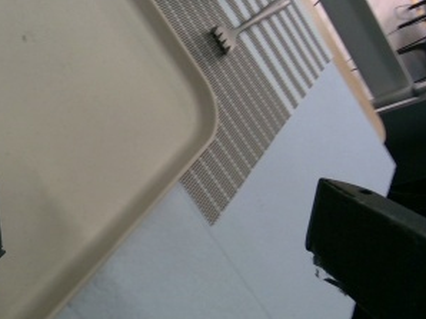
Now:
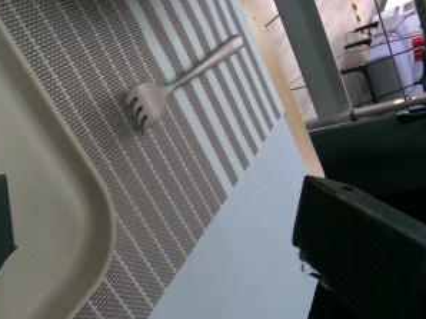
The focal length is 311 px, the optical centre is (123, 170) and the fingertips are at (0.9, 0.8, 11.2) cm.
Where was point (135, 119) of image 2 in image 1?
[219, 49]
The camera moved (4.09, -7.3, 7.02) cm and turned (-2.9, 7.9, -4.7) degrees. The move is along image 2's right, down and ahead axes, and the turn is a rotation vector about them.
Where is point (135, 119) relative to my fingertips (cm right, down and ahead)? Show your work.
In image 1: (219, 49)
Lens distortion: small
With the camera's turn undone = (219, 49) rotated by (2.9, -7.9, 4.7) degrees = (185, 42)
Shift in y = 42 − 119 = -77 px
Pixels from centre = 42 − 170 = -128 px
Depth = (focal length × move down − pixels from centre × move ahead) ÷ shift = (311 × (-7.3) − (-128) × 7.02) ÷ (-77) = (-2270.3 − (-898.56)) ÷ (-77) = -1371.74 ÷ (-77) = 17.8 cm
Right of the camera = (x − centre x) × depth ÷ focal length = (135 − 123) × 17.8 ÷ 311 = 0.7 cm
Down from the camera = (y − centre y) × depth ÷ focal length = (119 − 170) × 17.8 ÷ 311 = -2.9 cm
Offset = (right, down, depth) − fingertips = (0.7, -2.9, 17.8) − (0.9, 0.8, 11.2) = (-0.2, -3.7, 6.6) cm
Between the fingers? no
